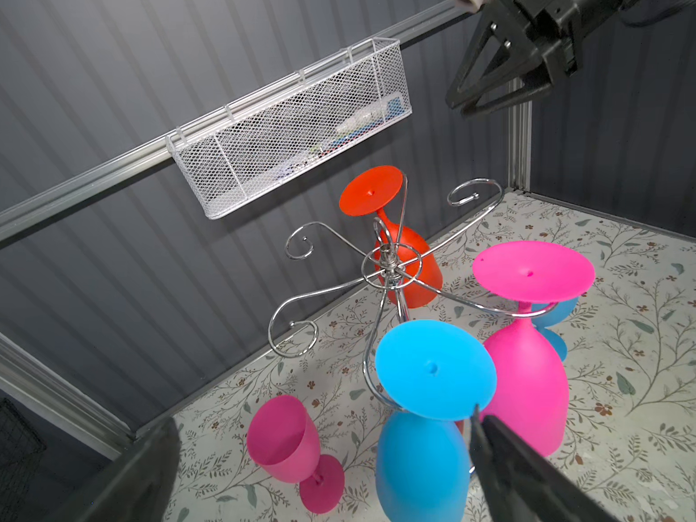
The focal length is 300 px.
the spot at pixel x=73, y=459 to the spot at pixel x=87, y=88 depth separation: 12 centimeters
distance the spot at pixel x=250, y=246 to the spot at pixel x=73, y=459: 50 centimeters
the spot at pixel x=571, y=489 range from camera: 7 centimeters
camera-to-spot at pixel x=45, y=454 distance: 49 centimeters
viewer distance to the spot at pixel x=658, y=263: 58 centimeters
